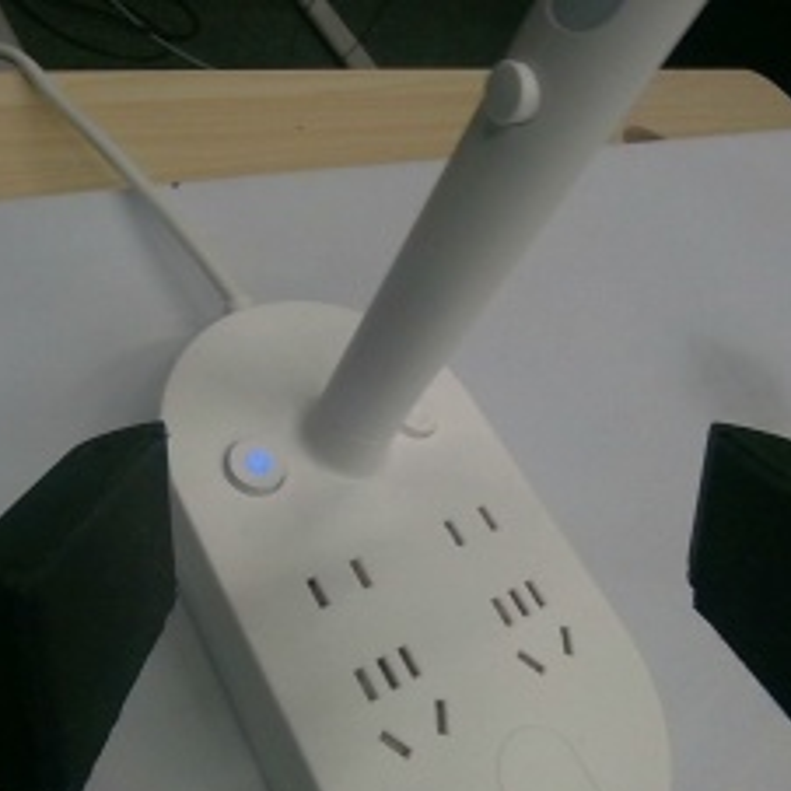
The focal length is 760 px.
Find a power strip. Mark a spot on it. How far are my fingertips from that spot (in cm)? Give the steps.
Where the fingertips would meet: at (429, 470), depth ≈ 11.4 cm
Power strip: at (439, 684), depth ≈ 17.9 cm
Ahead = object depth - fingertip depth = 17.9 - 11.4 = 6.5 cm
Right of the fingertips ≈ 0.8 cm
Down from the fingertips ≈ 5.5 cm
Total distance = √(ahead² + right² + down²) = √(6.5² + 0.8² + 5.5²) = 8.6 cm
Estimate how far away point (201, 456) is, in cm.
19.0
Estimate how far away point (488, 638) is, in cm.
19.0
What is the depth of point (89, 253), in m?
0.250
